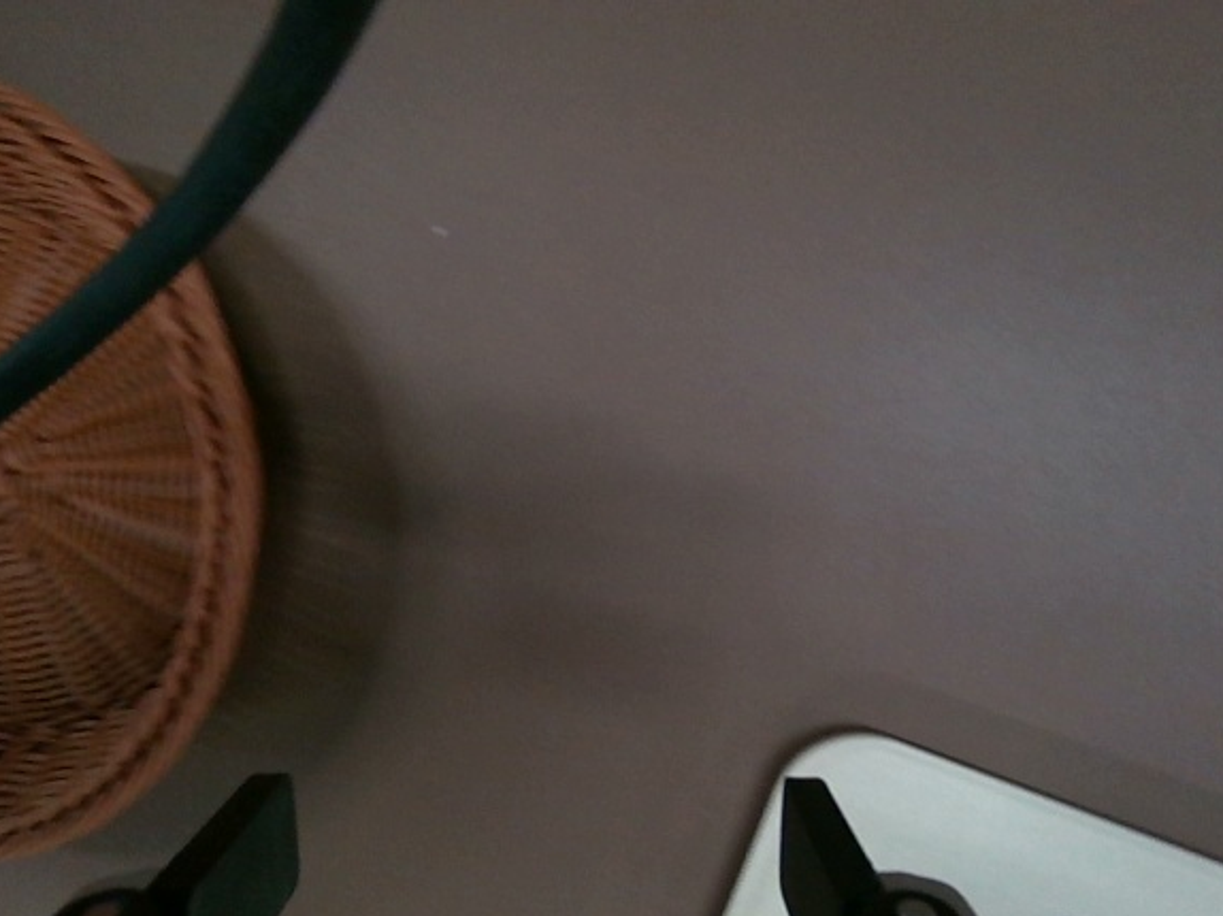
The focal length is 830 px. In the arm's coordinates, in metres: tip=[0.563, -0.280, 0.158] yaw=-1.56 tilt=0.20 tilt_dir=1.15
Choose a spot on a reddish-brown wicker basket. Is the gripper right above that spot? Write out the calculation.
Reddish-brown wicker basket: at (92, 537)
Spot straight below the gripper: (644, 626)
Offset right in the picture ≈ -0.223 m
Offset up in the picture ≈ 0.033 m
Picture right, in the arm's axes = (cos(yaw), sin(yaw)) = (cos(-1.56), sin(-1.56)) = (0.011, -1.000)
Picture up, in the arm's axes = (-sin(yaw), cos(yaw)) = (1.000, 0.011)
Move = offset right × picture right + offset up × picture up = -0.223 × (0.011, -1.000) + 0.033 × (1.000, 0.011) = (0.031, 0.223) m
New position = tip + move = (0.563, -0.280) + (0.031, 0.223) = (0.594, -0.057) m
Distance to move = √(0.031² + 0.223²) = 0.225 m
Lined up (within 0.02 m)? 0.225 ≥ 0.02, so no
